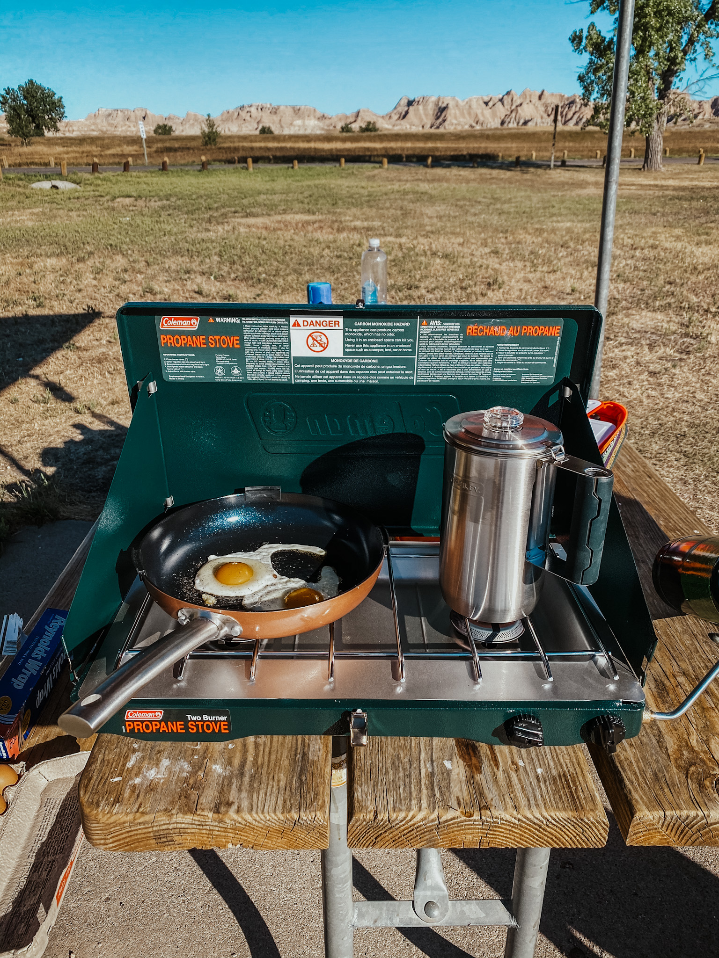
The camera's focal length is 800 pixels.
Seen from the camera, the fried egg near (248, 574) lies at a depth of 82.6 cm.
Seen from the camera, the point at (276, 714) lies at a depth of 66.0 cm.
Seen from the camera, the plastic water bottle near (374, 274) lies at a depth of 135.5 cm.
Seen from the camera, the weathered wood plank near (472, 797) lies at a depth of 65.1 cm.
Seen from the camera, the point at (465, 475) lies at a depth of 69.2 cm.
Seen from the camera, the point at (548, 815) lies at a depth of 64.2 cm.
